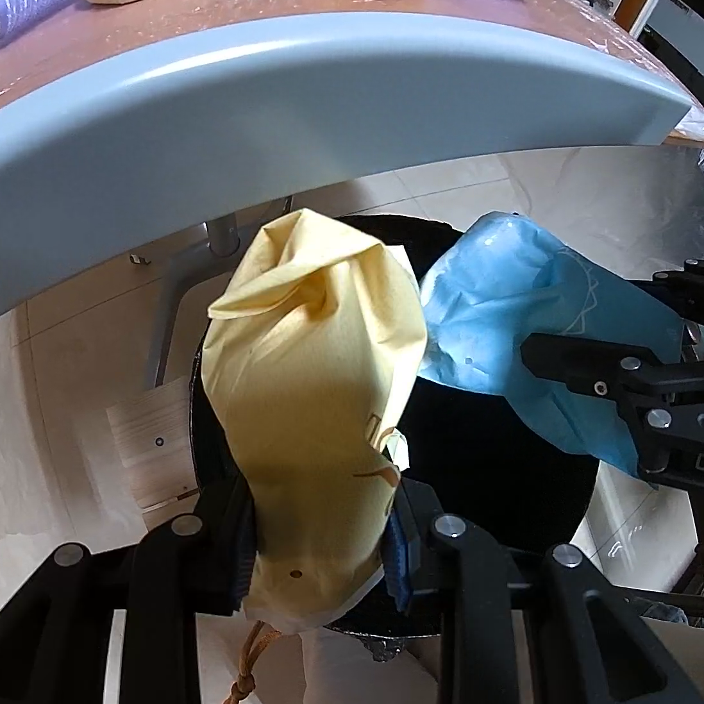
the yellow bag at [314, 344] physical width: 3.7 centimetres
